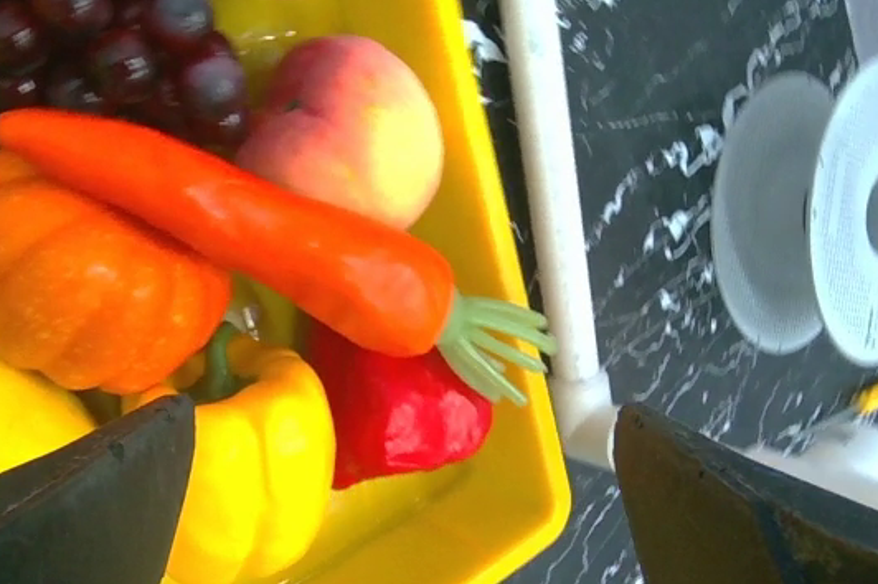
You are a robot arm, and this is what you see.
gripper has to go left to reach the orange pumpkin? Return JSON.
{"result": true}
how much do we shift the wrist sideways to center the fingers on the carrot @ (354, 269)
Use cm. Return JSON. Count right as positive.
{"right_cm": -1.5}
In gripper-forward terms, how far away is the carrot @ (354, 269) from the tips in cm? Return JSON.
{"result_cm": 7.3}
